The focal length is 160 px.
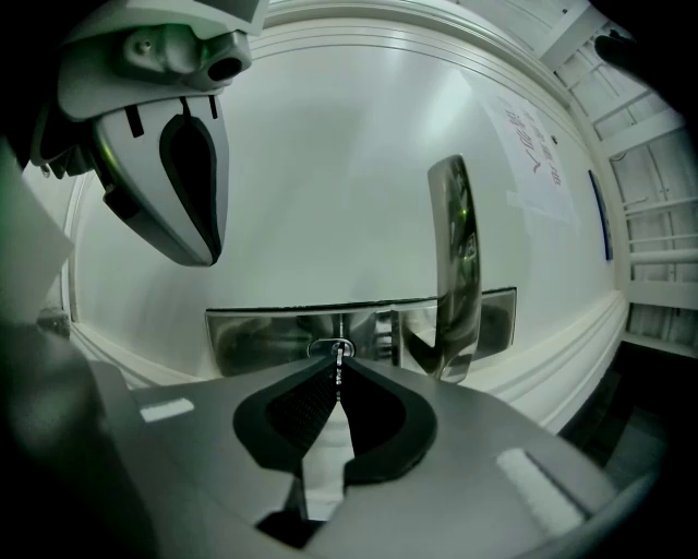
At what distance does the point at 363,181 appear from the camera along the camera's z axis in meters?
0.14

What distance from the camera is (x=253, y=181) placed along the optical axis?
0.14 m

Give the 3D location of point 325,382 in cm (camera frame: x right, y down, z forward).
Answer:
(-1.4, 6.7, 9.4)

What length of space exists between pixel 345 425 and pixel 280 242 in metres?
0.16

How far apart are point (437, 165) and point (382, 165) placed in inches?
3.10

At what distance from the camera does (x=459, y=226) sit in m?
0.07

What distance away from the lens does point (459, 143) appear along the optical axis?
13.8 cm

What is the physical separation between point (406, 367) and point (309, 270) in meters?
0.12

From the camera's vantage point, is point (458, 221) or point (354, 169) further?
point (354, 169)

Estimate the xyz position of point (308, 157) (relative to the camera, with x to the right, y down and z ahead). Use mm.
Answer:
(-39, -115, 137)

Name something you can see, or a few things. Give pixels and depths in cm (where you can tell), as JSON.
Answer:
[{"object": "thin metal key", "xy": [339, 357]}, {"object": "steel lock plate", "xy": [262, 336], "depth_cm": 12.6}, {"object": "lever handle", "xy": [452, 273], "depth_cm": 7.6}, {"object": "white door", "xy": [326, 164], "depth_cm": 13.8}]

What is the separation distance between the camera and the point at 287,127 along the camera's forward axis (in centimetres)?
13.7

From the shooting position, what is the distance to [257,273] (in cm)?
13.7

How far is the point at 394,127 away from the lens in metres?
0.14

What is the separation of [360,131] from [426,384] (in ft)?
0.71

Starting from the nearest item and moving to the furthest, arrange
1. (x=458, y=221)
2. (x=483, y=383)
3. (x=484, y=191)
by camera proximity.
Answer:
1. (x=458, y=221)
2. (x=483, y=383)
3. (x=484, y=191)

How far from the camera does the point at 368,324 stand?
0.413 ft

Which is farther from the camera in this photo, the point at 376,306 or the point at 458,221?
the point at 376,306
